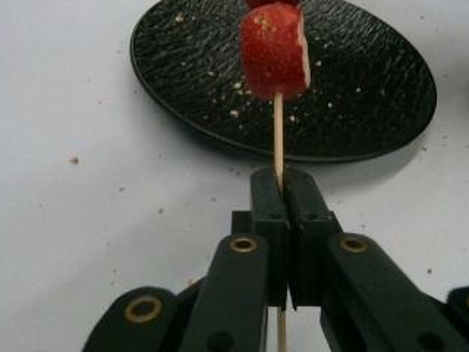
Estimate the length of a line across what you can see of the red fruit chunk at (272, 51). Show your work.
Real size ≈ 2.0 cm
Opposite edges: (242, 55), (306, 48)
Size in the image = √((306 - 242)² + (55 - 48)²) = 64 px
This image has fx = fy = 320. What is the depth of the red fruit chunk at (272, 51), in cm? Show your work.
Distance from the camera = focal length × real size / size in the image = 320 × 2.0 / 64 = 10.0 cm
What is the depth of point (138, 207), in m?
0.156
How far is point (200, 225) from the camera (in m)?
0.154
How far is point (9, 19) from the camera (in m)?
0.240
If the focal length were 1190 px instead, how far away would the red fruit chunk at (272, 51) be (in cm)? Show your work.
Distance from the camera = focal length × real size / size in the image = 1190 × 2.0 / 64 = 37.2 cm
